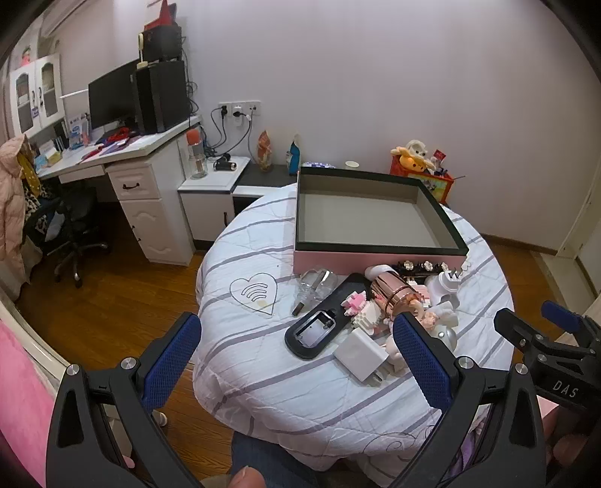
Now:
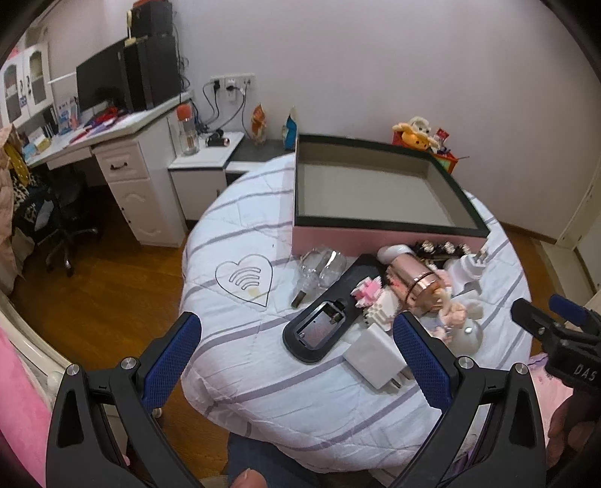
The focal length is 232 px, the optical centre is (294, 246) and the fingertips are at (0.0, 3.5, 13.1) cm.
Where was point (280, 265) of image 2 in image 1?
[283, 282]
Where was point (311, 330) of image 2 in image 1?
[308, 333]
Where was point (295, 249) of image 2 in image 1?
[296, 269]
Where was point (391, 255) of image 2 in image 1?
[375, 273]
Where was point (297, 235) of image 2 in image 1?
[297, 257]
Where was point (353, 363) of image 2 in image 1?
[342, 361]
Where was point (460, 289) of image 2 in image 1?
[437, 301]
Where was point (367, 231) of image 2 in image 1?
[357, 253]
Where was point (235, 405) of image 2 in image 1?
[244, 396]
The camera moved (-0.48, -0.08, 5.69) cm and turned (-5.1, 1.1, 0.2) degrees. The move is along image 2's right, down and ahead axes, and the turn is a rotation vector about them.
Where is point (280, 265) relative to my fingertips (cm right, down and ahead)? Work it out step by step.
Match in image 1: (283, 282)
Lens distortion: small
Corrected for the turn = (283, 282) rotated by (5.1, -1.1, -0.2) degrees = (279, 261)
Shift in y = 261 - 265 = -4 px, too small to triangulate
Estimated depth ≈ 26.3 cm
Right of the camera = (x - centre x) · depth / focal length = (280 - 294) · 26.3 / 232 = -1.6 cm
Down from the camera = (y - centre y) · depth / focal length = (265 - 246) · 26.3 / 232 = 2.2 cm
Offset = (right, down, depth) - fingertips = (-1.6, 2.2, 26.3) - (0.0, 3.5, 13.1) = (-1.6, -1.3, 13.2) cm
Would closing now pinch that exact spot? no
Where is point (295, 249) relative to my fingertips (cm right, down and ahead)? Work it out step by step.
Match in image 1: (296, 269)
Lens distortion: small
Corrected for the turn = (296, 269) rotated by (5.1, -1.1, -0.2) degrees = (292, 248)
Shift in x = 292 - 295 = -3 px, too small to triangulate
Estimated depth ≈ 27.0 cm
Right of the camera = (x - centre x) · depth / focal length = (295 - 294) · 27.0 / 232 = 0.1 cm
Down from the camera = (y - centre y) · depth / focal length = (249 - 246) · 27.0 / 232 = 0.3 cm
Offset = (right, down, depth) - fingertips = (0.1, 0.3, 27.0) - (0.0, 3.5, 13.1) = (0.1, -3.2, 13.9) cm
Would closing now pinch that exact spot? no
